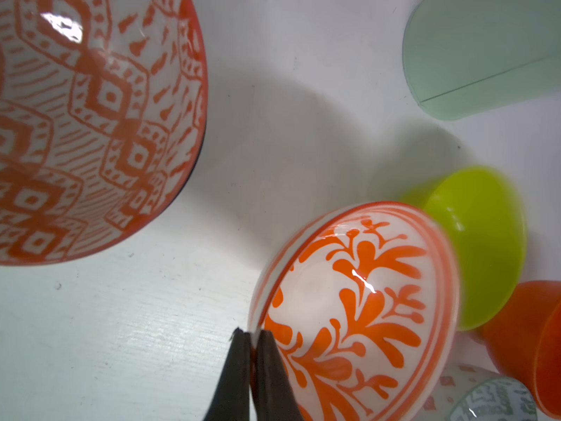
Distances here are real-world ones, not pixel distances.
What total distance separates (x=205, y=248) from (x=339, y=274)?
93mm

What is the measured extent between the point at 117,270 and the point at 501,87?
28.3 cm

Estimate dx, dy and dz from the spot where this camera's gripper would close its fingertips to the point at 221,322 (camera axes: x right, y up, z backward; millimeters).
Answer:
(-36, -30, -81)

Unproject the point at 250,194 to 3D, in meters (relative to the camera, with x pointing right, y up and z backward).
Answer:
(-0.024, 0.012, -0.176)

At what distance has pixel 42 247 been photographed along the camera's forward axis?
0.075 metres

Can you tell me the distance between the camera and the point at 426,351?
0.136 m

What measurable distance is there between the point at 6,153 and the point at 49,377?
137 mm

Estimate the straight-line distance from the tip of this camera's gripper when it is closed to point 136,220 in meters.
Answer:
0.064

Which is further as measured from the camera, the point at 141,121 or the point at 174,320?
the point at 174,320

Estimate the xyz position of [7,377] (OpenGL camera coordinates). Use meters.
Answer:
(-0.171, -0.098, -0.130)

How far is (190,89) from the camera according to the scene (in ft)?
0.271

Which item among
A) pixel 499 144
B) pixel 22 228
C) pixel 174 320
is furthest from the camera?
pixel 499 144

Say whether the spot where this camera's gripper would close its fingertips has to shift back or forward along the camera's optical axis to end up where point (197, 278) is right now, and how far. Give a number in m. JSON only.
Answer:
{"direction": "forward", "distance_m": 0.072}

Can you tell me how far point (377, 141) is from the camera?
0.213m

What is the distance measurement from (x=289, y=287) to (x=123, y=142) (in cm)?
11.6

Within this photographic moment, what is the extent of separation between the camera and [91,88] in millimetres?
103

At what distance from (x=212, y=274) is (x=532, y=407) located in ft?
0.920

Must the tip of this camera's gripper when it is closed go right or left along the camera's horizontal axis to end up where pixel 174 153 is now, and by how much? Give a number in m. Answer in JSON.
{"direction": "left", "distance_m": 0.033}

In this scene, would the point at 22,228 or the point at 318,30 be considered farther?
the point at 318,30

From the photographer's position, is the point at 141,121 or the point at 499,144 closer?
the point at 141,121

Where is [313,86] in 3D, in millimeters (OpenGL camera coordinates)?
(24, 91, -188)

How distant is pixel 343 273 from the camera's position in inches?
6.04

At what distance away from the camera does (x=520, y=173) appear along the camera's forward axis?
11.07 inches

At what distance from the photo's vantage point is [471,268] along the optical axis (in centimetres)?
22.3

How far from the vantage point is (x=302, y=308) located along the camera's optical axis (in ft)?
0.486

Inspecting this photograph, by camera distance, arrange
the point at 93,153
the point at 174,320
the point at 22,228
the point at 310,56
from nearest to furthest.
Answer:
the point at 22,228 < the point at 93,153 < the point at 174,320 < the point at 310,56

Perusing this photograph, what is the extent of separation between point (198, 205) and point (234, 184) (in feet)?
0.096
